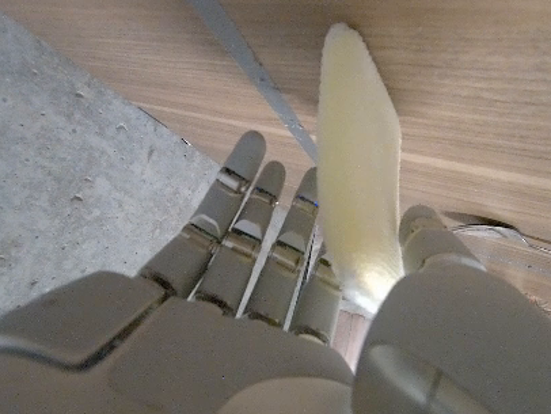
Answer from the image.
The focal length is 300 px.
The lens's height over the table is 90 mm.
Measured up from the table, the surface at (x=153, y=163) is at 45 mm.
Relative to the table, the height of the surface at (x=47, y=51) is 0 mm.
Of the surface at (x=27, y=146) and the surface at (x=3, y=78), the surface at (x=3, y=78) is lower.
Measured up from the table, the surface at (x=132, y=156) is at 49 mm.
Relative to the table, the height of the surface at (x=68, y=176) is 95 mm.
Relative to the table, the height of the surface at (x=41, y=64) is 16 mm.
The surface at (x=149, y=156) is 40 mm above the table.
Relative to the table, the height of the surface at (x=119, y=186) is 86 mm.
